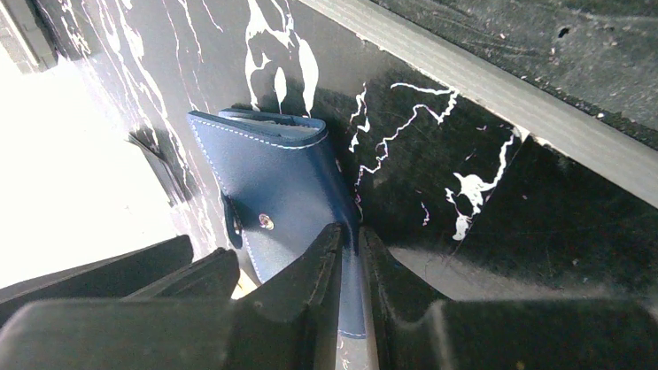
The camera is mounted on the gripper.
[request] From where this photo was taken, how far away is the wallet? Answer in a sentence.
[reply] Relative to the camera, the wallet sits at a depth of 5.3 inches.
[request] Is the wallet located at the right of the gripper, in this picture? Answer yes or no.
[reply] No
